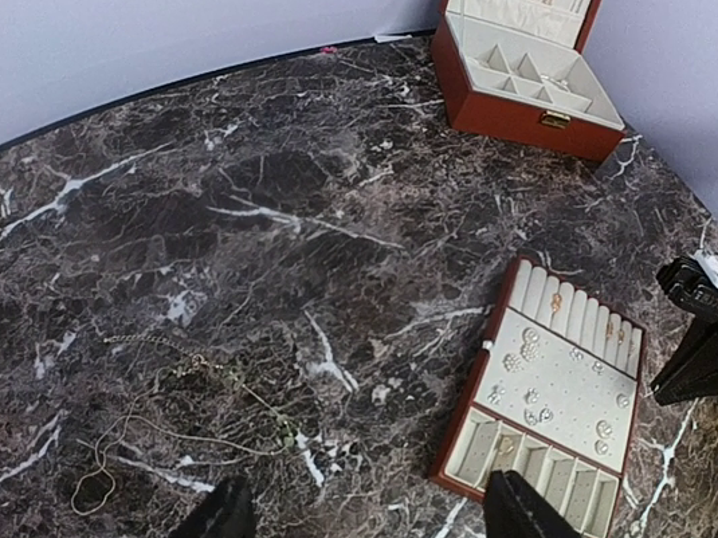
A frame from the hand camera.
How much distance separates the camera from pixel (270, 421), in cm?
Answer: Roughly 29.8 centimetres.
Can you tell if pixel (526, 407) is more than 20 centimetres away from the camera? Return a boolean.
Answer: true
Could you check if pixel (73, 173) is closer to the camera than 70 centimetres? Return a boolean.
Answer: true
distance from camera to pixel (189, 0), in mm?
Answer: Pixel (189, 0) sits about 393 millimetres away.
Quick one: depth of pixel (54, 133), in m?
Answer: It's roughly 0.376 metres from the lens.
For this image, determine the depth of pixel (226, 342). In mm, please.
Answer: Around 319 millimetres.
